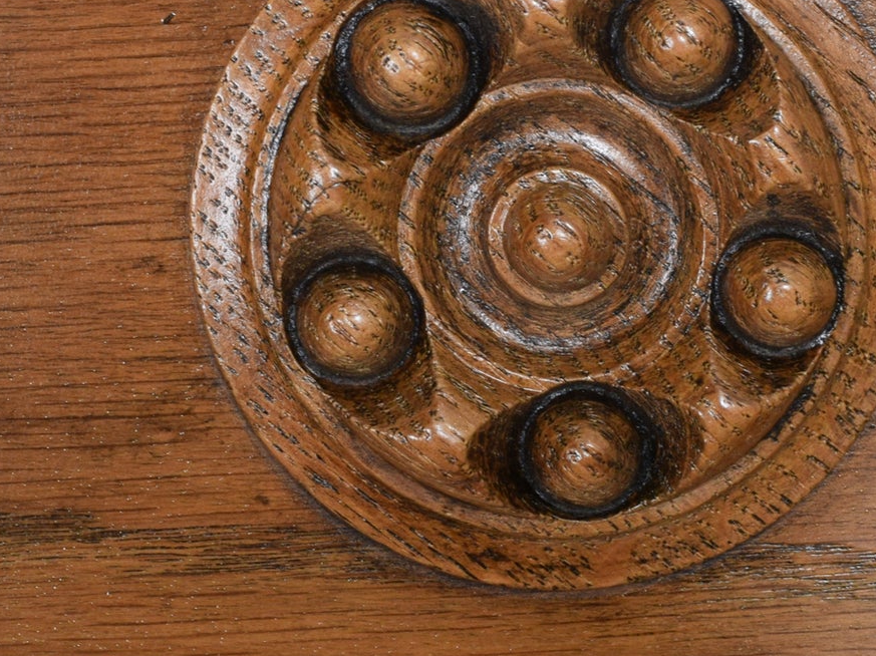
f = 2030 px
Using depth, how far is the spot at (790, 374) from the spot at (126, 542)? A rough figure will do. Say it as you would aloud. eight centimetres
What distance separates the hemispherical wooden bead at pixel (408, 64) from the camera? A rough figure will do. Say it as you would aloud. twenty-two centimetres
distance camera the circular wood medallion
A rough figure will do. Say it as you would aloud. twenty-two centimetres
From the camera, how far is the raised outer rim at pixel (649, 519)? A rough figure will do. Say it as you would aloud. twenty-three centimetres
